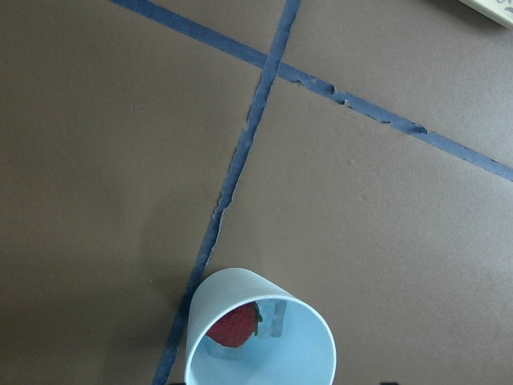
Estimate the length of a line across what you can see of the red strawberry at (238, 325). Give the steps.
Physical span ≈ 3.2 cm
Edge pixels: (216, 341), (258, 312)
Span in the image = √((258 - 216)² + (341 - 312)²) = 51 px
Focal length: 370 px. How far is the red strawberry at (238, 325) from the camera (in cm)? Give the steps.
Distance from the camera = focal length × physical span / span in the image = 370 × 3.2 / 51 = 23.2 cm
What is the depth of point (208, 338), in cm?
24.8
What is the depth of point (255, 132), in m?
0.25
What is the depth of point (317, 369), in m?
0.20
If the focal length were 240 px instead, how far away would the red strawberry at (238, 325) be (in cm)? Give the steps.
Distance from the camera = focal length × physical span / span in the image = 240 × 3.2 / 51 = 15.1 cm
